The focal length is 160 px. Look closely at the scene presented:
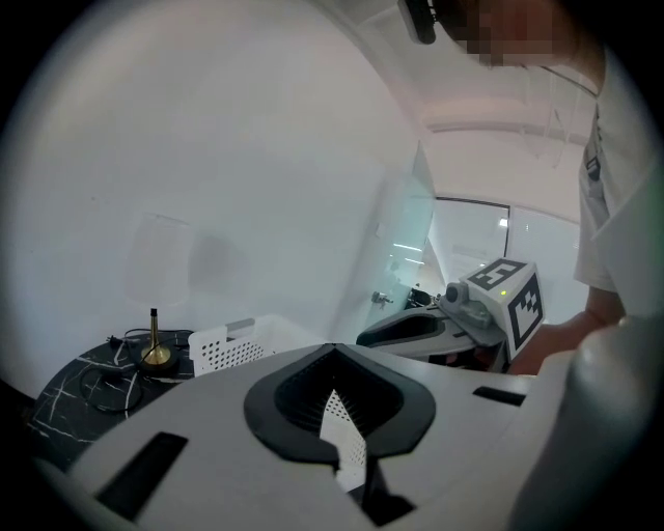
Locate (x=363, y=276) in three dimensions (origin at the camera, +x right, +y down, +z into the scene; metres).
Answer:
(0.206, 0.070, 1.040)

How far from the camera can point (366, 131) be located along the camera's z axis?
0.74 metres

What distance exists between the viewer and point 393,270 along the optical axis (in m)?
1.29

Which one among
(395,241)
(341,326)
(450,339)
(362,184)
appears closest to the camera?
(450,339)

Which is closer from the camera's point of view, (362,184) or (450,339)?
(450,339)

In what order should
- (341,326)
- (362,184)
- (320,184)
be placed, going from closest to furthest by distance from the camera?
(320,184)
(362,184)
(341,326)

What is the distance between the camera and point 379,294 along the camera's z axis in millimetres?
1043

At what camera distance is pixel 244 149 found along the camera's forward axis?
0.41 meters

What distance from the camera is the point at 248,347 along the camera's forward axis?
33.1 cm

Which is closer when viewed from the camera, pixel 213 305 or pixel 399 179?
pixel 213 305

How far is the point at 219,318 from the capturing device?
19.65 inches

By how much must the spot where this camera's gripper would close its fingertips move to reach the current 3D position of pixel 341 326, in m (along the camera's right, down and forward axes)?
(0.052, 0.361, 0.921)

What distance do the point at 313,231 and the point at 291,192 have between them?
0.20 metres

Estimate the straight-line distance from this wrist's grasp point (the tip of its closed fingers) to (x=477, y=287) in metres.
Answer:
0.14

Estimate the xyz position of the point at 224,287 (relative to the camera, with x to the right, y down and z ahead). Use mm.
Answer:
(-392, 79, 496)

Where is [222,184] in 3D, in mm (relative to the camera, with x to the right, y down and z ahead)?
(-355, -264, 407)

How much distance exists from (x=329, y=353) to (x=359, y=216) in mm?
876

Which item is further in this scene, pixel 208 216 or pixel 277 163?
pixel 277 163

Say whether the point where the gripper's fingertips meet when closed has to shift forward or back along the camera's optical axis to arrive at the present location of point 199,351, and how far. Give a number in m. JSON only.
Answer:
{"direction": "forward", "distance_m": 0.093}

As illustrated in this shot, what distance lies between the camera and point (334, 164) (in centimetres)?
67.5

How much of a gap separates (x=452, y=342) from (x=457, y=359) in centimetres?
1.5

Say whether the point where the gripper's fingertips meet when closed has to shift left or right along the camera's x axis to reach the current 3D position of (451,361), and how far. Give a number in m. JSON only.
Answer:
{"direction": "right", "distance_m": 0.093}

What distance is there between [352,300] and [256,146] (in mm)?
963

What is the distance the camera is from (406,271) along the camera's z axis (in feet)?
4.84

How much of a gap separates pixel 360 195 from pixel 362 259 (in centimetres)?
39.5

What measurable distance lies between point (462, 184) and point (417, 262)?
3.610ft

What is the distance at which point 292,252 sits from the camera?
65.5 cm
